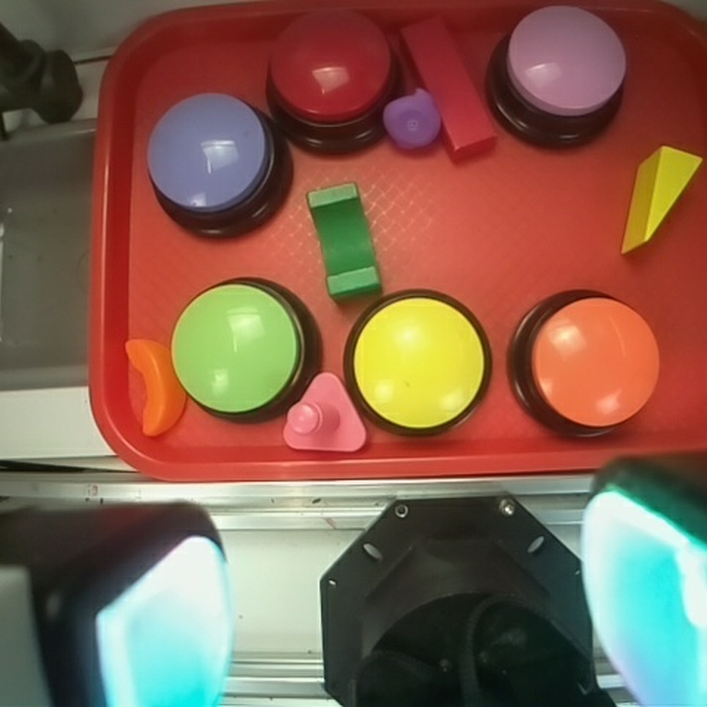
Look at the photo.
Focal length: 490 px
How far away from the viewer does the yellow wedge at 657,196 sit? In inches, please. 11.1 inches
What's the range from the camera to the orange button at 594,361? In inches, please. 10.6 inches
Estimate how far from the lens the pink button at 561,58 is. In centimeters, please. 28.5 centimeters
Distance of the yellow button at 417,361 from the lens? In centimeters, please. 27.1 centimeters
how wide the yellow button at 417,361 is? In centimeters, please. 8.2 centimeters
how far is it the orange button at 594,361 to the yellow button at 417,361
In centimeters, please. 9.9 centimeters
